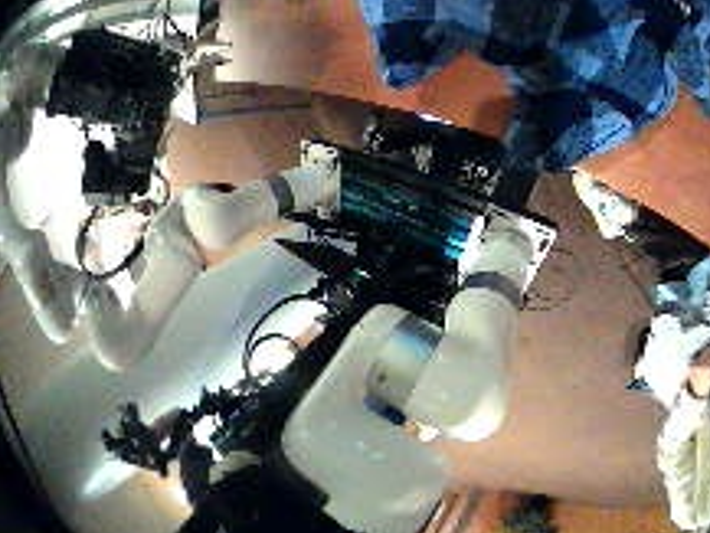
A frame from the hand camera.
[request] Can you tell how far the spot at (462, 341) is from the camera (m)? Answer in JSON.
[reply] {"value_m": 0.224}
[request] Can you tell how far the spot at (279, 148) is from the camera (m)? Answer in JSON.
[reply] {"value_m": 1.740}
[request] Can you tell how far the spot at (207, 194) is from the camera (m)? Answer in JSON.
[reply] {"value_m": 0.420}
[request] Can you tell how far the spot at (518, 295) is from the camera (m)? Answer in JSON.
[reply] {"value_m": 0.282}
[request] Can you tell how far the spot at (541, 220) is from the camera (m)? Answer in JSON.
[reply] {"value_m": 0.330}
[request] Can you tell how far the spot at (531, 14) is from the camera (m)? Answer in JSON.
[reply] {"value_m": 0.145}
